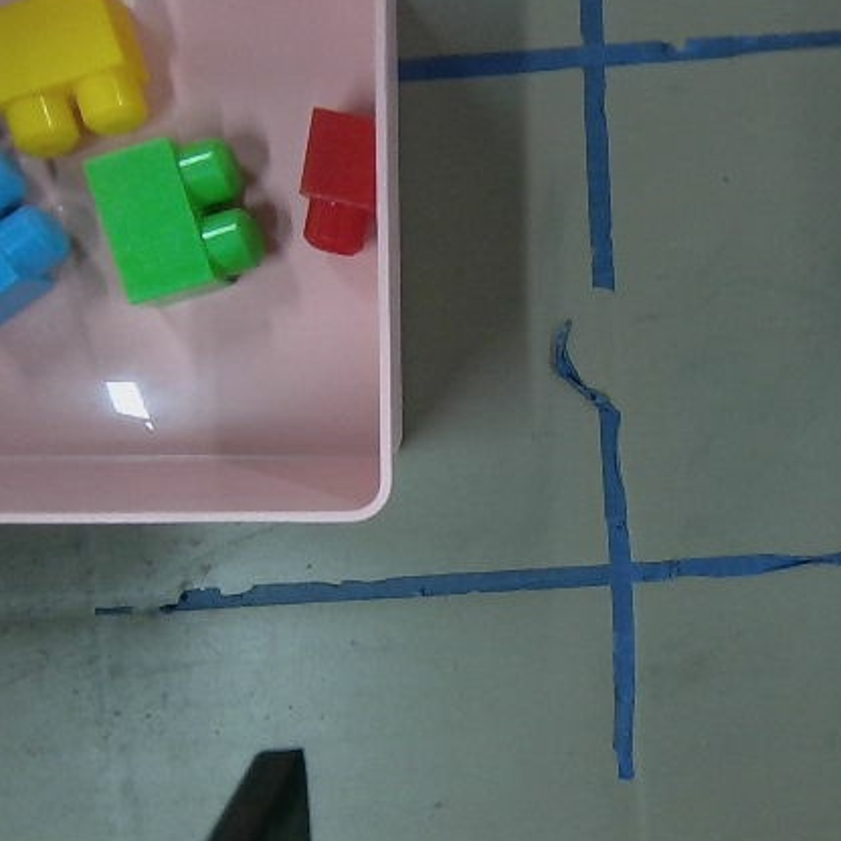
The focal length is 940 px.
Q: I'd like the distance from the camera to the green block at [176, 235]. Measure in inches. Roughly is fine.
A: Approx. 16 in.
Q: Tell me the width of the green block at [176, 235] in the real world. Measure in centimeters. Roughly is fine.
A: Approx. 6 cm.
